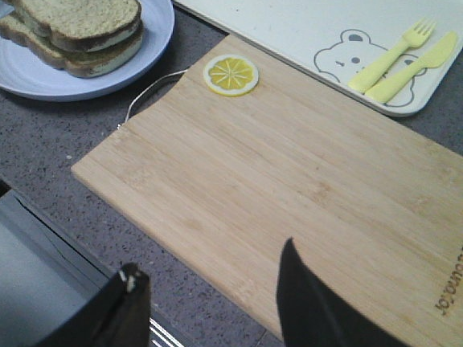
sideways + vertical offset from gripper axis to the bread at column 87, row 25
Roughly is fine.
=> Left 121 millimetres; up 77 millimetres.
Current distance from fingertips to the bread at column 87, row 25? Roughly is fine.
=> ~356 millimetres.
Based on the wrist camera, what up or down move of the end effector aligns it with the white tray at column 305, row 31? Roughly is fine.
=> Up 71 millimetres.
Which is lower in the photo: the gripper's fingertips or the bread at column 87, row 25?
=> The gripper's fingertips.
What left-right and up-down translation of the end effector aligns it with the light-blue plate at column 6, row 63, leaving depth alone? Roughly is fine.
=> Left 221 millimetres; up 38 millimetres.
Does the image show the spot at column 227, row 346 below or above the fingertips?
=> Below.
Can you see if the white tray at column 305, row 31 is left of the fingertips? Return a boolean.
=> False
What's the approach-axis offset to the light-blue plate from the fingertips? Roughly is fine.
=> ~355 millimetres.
